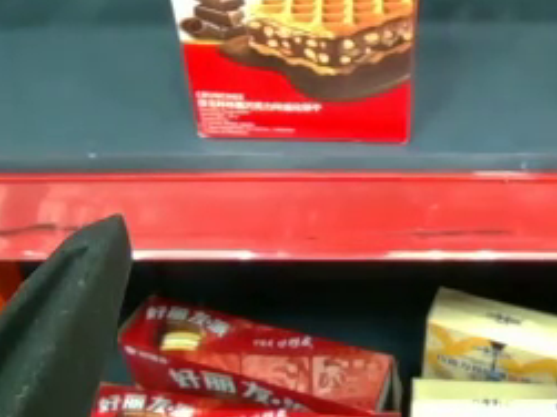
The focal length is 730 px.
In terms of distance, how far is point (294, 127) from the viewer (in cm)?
36.4

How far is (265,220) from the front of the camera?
36.9 centimetres

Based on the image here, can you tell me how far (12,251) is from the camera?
388 millimetres

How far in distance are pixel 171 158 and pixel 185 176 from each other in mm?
11

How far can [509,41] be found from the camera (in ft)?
1.406

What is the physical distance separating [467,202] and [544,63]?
0.114m

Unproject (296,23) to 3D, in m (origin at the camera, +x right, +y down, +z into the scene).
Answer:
(0.008, -0.083, 0.336)

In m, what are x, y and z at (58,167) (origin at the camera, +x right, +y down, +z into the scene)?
(-0.107, -0.019, 0.373)

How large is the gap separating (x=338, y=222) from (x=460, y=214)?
6.1 centimetres

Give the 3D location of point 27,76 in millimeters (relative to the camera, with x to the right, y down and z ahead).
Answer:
(-138, -72, 426)

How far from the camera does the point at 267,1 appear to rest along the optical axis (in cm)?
33.2

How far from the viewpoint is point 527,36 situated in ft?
1.416

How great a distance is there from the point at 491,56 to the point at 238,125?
15.7cm

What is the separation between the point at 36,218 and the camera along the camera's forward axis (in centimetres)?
38.1

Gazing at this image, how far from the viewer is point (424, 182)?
35.1cm

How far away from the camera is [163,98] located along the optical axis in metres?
0.402

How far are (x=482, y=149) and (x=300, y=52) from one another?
100 millimetres

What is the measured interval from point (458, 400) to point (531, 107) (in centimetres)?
27.1
